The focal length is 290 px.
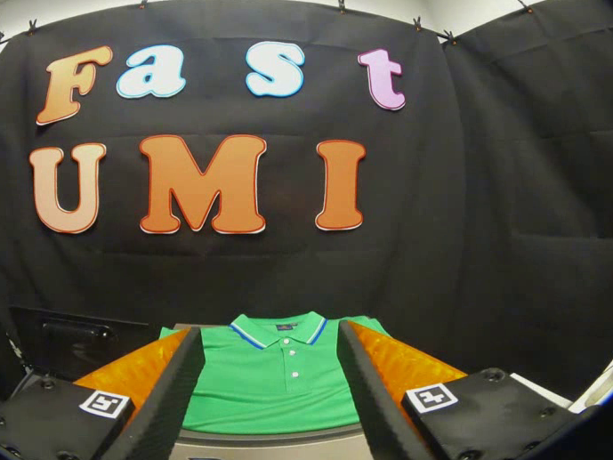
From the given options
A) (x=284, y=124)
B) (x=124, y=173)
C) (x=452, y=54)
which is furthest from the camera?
(x=452, y=54)

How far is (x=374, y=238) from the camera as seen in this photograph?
38.50 inches

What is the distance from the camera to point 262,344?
0.433m

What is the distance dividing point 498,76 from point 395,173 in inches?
27.19

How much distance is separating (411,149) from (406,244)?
39.3 centimetres

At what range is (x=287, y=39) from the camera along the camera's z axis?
0.855 metres

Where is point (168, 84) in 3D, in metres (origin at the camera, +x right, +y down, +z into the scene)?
(-0.439, -0.543, 0.762)

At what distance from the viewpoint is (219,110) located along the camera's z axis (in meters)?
0.807

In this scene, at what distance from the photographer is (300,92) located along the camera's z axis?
2.864 feet

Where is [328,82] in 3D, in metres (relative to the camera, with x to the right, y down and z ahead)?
(0.092, -0.584, 0.893)

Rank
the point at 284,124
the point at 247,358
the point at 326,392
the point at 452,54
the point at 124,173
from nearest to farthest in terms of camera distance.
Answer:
1. the point at 326,392
2. the point at 247,358
3. the point at 124,173
4. the point at 284,124
5. the point at 452,54

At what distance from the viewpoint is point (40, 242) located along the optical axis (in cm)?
67.1

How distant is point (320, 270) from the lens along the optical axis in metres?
0.938

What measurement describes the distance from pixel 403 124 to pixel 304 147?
1.356ft

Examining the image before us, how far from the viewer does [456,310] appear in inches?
41.96

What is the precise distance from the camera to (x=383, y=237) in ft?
3.240

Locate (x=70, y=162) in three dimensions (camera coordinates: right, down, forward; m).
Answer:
(-0.746, -0.239, 0.683)

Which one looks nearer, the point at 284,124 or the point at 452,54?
the point at 284,124

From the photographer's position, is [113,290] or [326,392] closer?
[326,392]

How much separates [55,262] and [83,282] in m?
0.130

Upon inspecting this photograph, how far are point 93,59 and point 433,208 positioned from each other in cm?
142.9

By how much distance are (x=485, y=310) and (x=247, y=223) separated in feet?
3.188

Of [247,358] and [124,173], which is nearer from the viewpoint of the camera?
[247,358]
